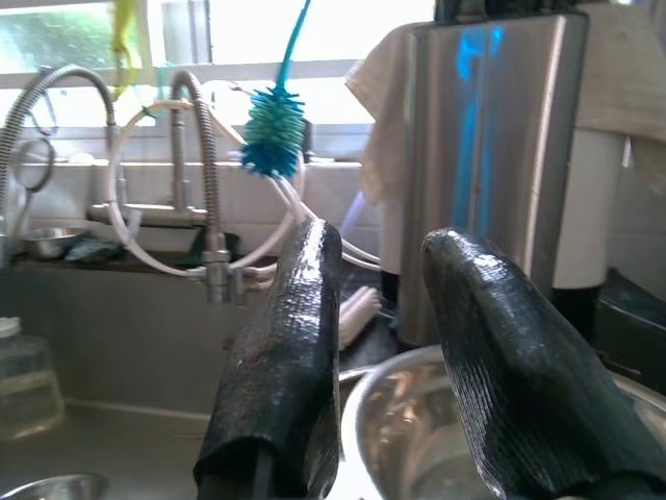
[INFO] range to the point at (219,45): 611 millimeters.
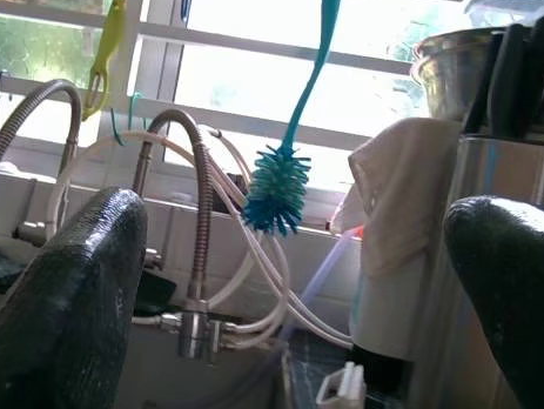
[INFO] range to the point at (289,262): 570 millimeters.
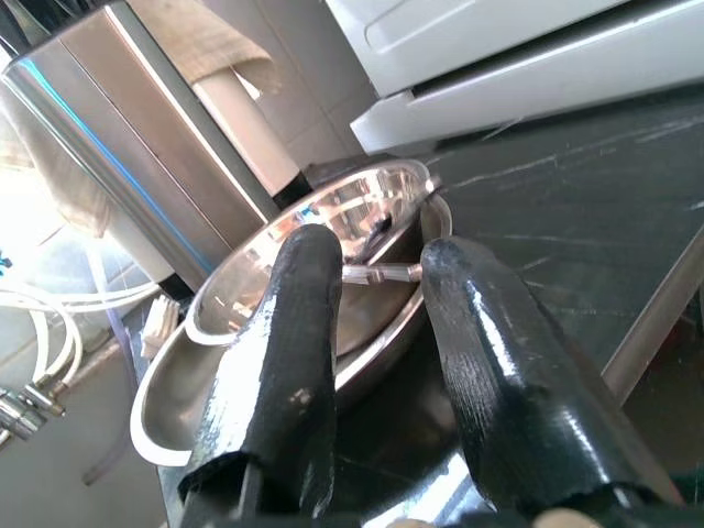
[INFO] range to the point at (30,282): 513 millimeters.
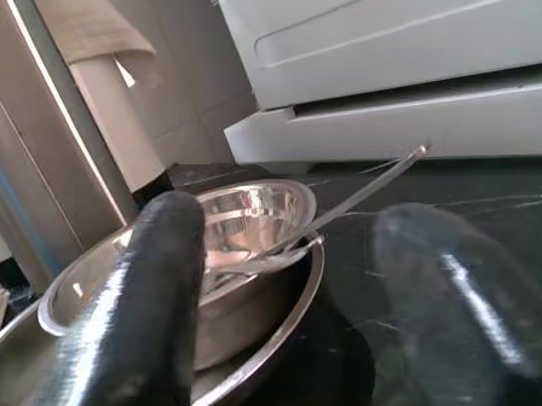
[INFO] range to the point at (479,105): 374 millimeters.
